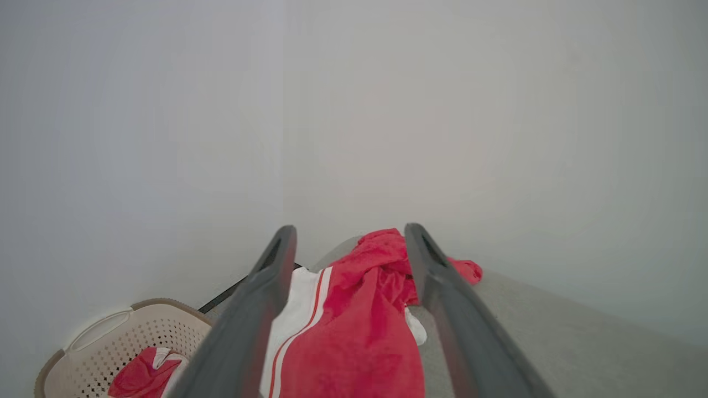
- deeper object, the spot at pixel (501, 70) vs the spot at pixel (284, 198): the spot at pixel (284, 198)
- closer to camera (the spot at pixel (578, 111) vs the spot at pixel (194, 162)): the spot at pixel (578, 111)
- viewer distance to the spot at pixel (457, 356): 6.2 cm
- depth to the spot at pixel (166, 203): 51.4 cm
- depth reading for the spot at pixel (95, 301): 45.0 cm
- line length the spot at pixel (578, 111) to the spot at pixel (194, 162): 68.3 cm
